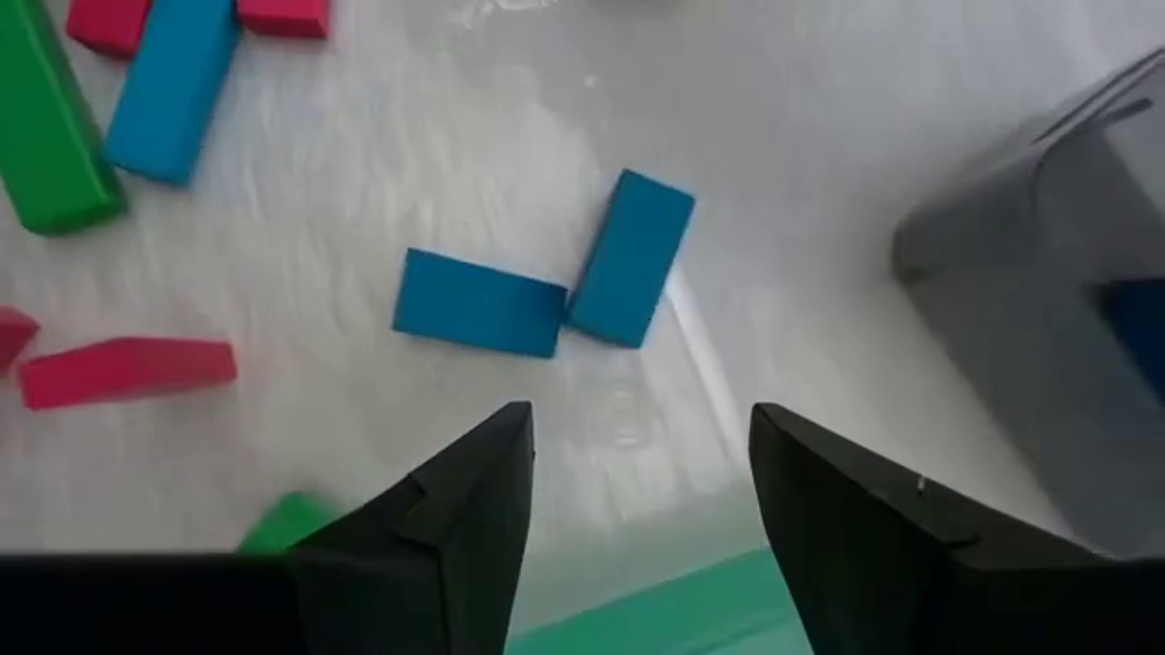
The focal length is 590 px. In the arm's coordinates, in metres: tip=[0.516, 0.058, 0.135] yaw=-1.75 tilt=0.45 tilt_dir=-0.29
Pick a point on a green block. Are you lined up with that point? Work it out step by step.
Green block: at (62, 184)
Where the gripper would land: (589, 403)
Error right in the image: about -0.192 m
Error up in the image: about 0.079 m
Image right, in the arm's axes = (cos(yaw), sin(yaw)) = (cos(-1.75), sin(-1.75)) = (-0.178, -0.984)
Image up, in the arm's axes = (-sin(yaw), cos(yaw)) = (0.984, -0.178)
Move = error right * image right + error up * image up = -0.192 * (-0.178, -0.984) + 0.079 * (0.984, -0.178) = (0.112, 0.175) m
New position = tip + move = (0.516, 0.058) + (0.112, 0.175) = (0.628, 0.233) m
Length of the move = sqrt(0.112^2 + 0.175^2) = 0.208 m
Lined up (within 0.02 m)? 0.208 >= 0.02, so no
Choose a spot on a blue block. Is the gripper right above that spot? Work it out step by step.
Blue block: at (179, 66)
Where the gripper would land: (589, 403)
Error right in the image: about -0.152 m
Error up in the image: about 0.123 m
Image right, in the arm's axes = (cos(yaw), sin(yaw)) = (cos(-1.75), sin(-1.75)) = (-0.178, -0.984)
Image up, in the arm's axes = (-sin(yaw), cos(yaw)) = (0.984, -0.178)
Move = error right * image right + error up * image up = -0.152 * (-0.178, -0.984) + 0.123 * (0.984, -0.178) = (0.148, 0.128) m
New position = tip + move = (0.516, 0.058) + (0.148, 0.128) = (0.664, 0.186) m
Length of the move = sqrt(0.148^2 + 0.128^2) = 0.196 m
Lined up (within 0.02 m)? 0.196 >= 0.02, so no
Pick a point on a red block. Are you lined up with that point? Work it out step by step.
Red block: at (131, 366)
Where the gripper would land: (589, 403)
Error right in the image: about -0.136 m
Error up in the image: about 0.013 m
Image right, in the arm's axes = (cos(yaw), sin(yaw)) = (cos(-1.75), sin(-1.75)) = (-0.178, -0.984)
Image up, in the arm's axes = (-sin(yaw), cos(yaw)) = (0.984, -0.178)
Move = error right * image right + error up * image up = -0.136 * (-0.178, -0.984) + 0.013 * (0.984, -0.178) = (0.037, 0.132) m
New position = tip + move = (0.516, 0.058) + (0.037, 0.132) = (0.553, 0.190) m
Length of the move = sqrt(0.037^2 + 0.132^2) = 0.137 m
Lined up (within 0.02 m)? 0.137 >= 0.02, so no
